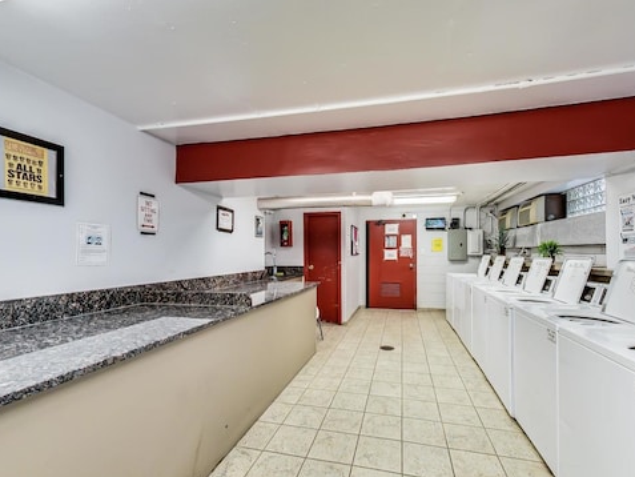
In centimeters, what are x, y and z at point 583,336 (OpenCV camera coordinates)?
(121, 45, 127)

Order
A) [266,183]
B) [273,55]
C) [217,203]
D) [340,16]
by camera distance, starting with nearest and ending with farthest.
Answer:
1. [340,16]
2. [273,55]
3. [266,183]
4. [217,203]

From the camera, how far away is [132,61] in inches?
60.5

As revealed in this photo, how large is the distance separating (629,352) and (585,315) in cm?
83

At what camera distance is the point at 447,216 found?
631 cm

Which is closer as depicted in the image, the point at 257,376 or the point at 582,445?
the point at 582,445

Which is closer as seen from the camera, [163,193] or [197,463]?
[197,463]

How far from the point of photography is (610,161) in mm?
1935

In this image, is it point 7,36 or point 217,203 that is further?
point 217,203

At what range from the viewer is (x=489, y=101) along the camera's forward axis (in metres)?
1.79

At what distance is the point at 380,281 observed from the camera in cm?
663

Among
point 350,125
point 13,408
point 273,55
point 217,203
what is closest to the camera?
point 13,408

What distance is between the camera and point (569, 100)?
176cm

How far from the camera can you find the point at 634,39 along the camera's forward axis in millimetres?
1233

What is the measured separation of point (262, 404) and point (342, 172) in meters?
1.88

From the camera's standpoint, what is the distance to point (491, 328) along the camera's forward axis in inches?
103

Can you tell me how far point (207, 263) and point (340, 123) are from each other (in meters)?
1.81

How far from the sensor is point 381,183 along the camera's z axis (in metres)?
2.63

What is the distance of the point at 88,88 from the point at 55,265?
982 millimetres

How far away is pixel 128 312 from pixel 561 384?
2.47 m

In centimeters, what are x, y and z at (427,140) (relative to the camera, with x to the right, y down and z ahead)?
(77, -67, 207)

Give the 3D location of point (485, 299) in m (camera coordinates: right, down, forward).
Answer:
(1.68, 0.61, 2.88)

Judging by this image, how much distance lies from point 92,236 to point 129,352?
1.06 m
